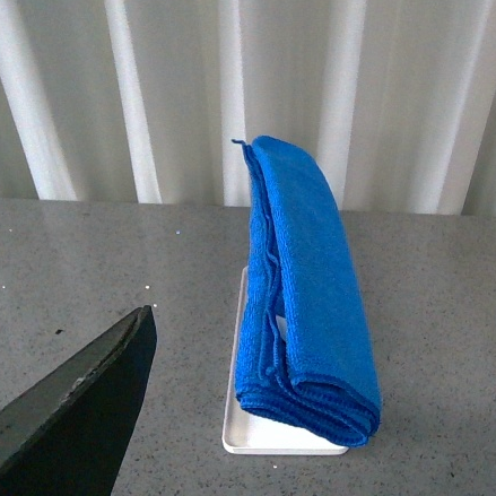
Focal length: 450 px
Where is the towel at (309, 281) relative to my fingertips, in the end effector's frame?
Right by 0.4 cm; down by 12.8 cm; forward by 19.2 cm

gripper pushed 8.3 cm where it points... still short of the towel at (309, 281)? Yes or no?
Yes

